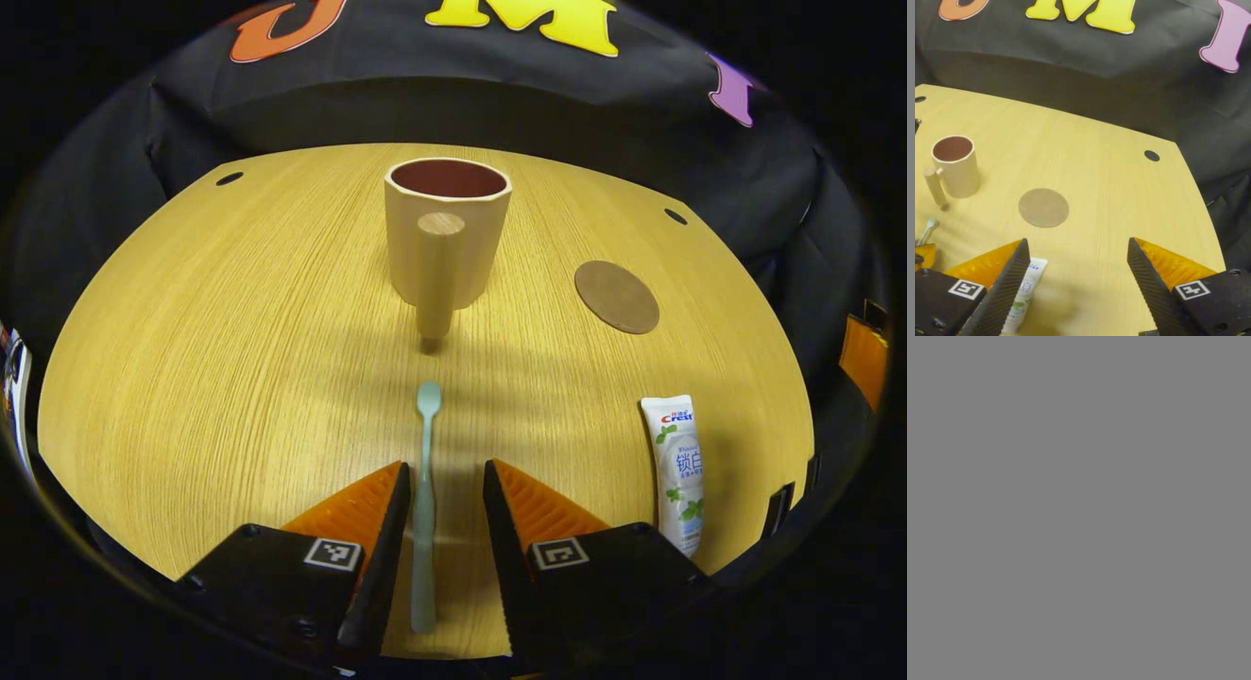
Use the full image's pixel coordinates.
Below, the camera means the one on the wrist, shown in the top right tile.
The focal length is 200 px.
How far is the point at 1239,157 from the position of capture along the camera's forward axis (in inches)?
24.67

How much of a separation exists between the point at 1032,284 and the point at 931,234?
0.180m

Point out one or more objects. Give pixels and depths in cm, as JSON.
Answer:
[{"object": "white toothpaste tube", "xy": [1025, 297], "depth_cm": 20.5}]

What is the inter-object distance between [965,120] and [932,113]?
0.444ft

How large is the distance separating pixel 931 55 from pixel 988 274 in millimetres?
944

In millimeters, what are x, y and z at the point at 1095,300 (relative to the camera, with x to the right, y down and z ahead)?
(17, 219, 229)

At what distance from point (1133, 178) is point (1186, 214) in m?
0.162

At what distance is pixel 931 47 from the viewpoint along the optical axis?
49.6 centimetres

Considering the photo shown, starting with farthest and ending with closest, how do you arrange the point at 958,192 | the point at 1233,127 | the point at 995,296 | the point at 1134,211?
the point at 1233,127
the point at 1134,211
the point at 958,192
the point at 995,296

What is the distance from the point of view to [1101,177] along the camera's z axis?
0.443 metres

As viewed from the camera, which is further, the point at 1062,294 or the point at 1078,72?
the point at 1078,72

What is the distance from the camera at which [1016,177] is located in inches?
15.02

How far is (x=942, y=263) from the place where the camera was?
206 millimetres

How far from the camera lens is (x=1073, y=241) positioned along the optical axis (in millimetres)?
306

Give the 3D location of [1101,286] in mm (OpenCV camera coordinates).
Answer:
(27, 203, 250)

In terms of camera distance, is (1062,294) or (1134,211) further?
(1134,211)

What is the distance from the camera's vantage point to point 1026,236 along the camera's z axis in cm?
29.1

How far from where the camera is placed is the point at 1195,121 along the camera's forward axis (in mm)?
591
